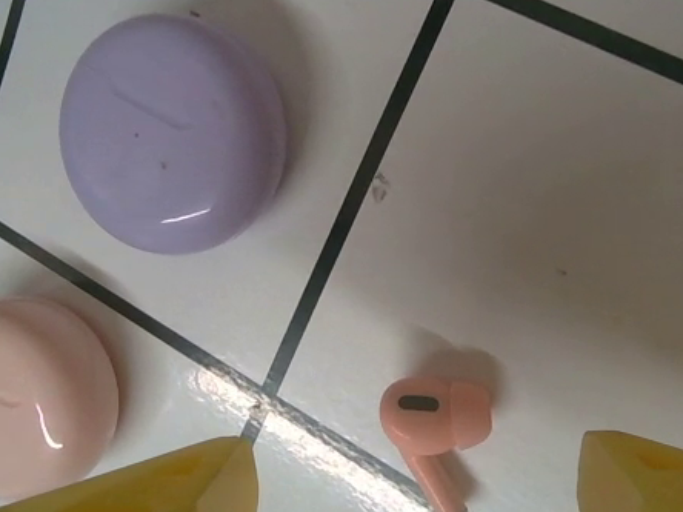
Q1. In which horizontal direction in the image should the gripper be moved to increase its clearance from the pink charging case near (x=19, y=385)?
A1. Right.

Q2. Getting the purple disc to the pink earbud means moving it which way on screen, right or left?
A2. Right.

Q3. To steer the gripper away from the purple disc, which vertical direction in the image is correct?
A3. Down.

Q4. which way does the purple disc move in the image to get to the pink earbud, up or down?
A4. Down.

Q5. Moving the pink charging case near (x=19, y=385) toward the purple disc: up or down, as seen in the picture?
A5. Up.

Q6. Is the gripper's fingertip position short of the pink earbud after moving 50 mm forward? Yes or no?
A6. No.

